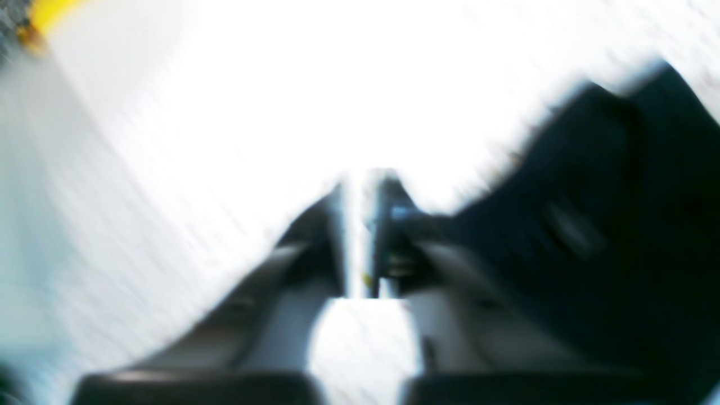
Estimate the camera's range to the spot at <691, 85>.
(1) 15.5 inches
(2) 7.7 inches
(2)
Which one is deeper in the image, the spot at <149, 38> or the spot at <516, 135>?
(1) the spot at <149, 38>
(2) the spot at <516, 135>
(1)
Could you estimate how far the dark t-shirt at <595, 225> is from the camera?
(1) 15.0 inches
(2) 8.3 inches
(2)
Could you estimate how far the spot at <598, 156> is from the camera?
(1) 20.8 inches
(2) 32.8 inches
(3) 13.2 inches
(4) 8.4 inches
(4)
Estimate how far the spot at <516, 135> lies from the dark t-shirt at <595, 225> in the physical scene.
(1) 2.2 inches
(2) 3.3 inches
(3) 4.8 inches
(2)
